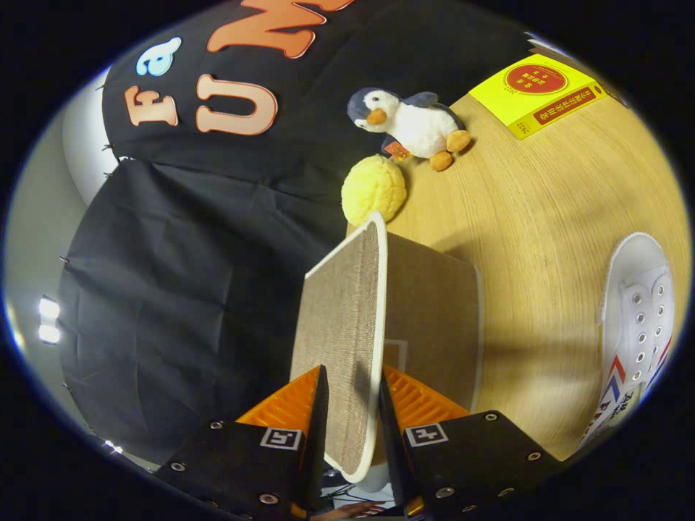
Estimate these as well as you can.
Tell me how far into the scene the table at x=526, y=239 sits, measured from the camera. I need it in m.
It's roughly 0.222 meters from the lens.
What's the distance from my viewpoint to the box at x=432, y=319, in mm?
202 millimeters.
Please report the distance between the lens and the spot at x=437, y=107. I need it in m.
I'd say 0.311 meters.
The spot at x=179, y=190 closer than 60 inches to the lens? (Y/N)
Y
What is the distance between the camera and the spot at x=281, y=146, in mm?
798 millimeters, roughly.
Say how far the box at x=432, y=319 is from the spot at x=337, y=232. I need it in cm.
Roughly 85.1 centimeters.
